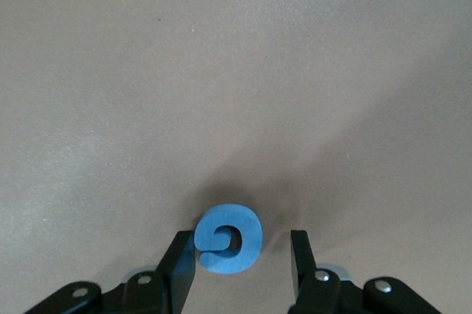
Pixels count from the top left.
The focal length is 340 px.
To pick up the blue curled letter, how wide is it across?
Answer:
3.1 centimeters
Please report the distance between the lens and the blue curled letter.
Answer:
15.5 centimeters
